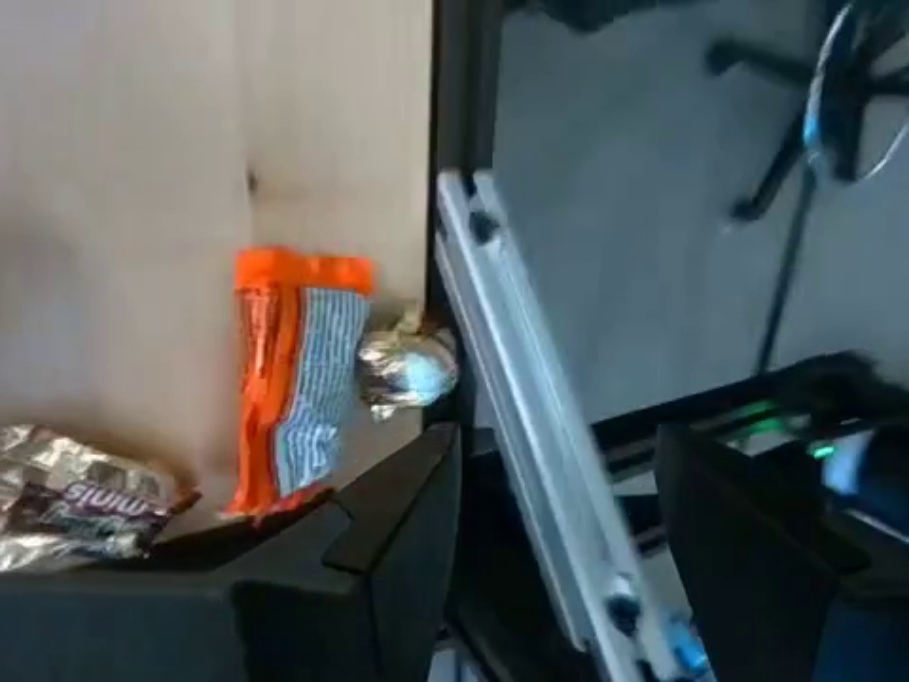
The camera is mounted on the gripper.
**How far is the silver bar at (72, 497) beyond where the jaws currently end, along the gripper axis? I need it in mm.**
38 millimeters

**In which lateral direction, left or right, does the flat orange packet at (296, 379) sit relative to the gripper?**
left

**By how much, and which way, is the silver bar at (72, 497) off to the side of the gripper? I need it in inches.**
left: 4.9 inches

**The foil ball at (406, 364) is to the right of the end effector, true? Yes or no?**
no

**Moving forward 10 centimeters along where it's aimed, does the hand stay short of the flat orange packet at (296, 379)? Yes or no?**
no

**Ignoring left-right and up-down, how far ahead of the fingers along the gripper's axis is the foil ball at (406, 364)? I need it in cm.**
8.4 centimeters

